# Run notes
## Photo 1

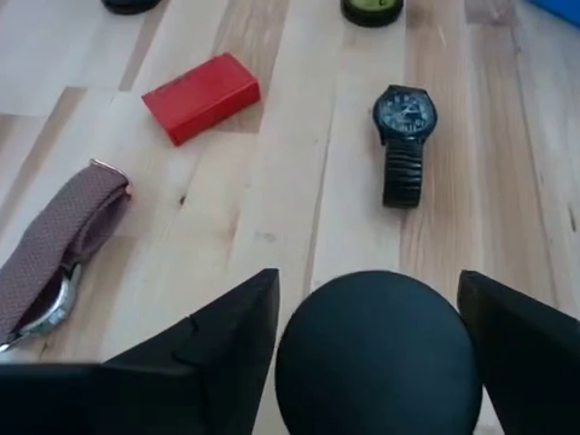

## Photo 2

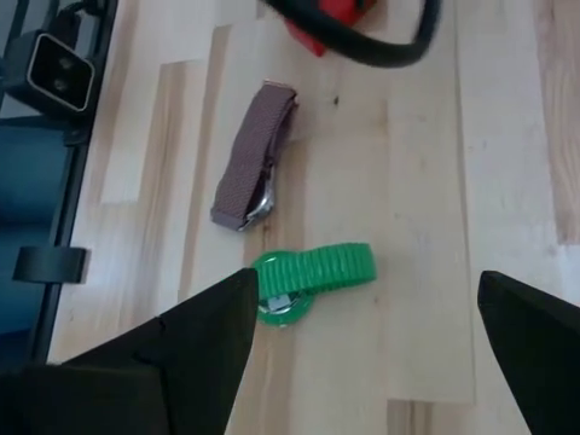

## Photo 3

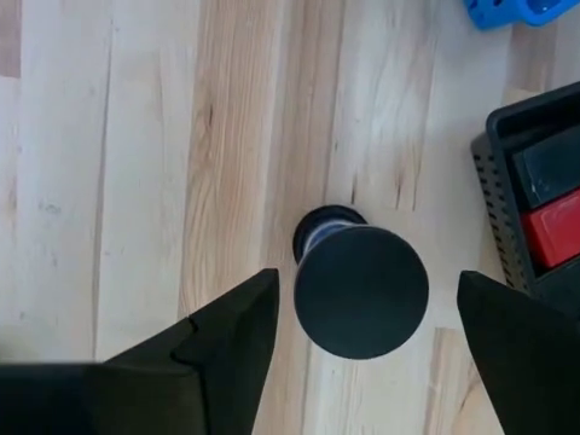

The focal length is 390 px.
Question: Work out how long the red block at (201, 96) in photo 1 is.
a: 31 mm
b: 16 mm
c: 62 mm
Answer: c

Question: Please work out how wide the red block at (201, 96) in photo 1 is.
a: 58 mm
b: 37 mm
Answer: b

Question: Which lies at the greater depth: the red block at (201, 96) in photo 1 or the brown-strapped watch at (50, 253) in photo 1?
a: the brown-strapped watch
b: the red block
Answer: b

